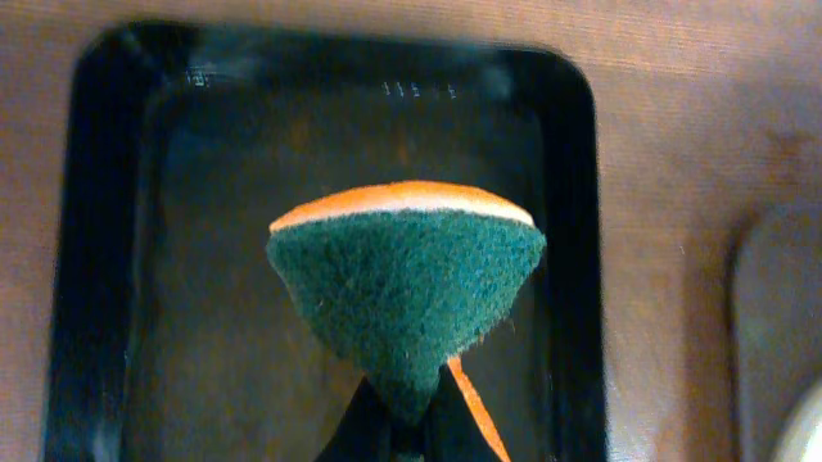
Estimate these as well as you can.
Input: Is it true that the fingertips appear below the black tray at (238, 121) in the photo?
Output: yes
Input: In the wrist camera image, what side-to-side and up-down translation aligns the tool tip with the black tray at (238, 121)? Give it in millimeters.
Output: left by 75 millimeters, then up by 36 millimeters
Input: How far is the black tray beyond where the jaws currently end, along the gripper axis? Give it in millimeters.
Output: 111 millimeters
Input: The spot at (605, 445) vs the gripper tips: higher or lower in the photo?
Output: lower
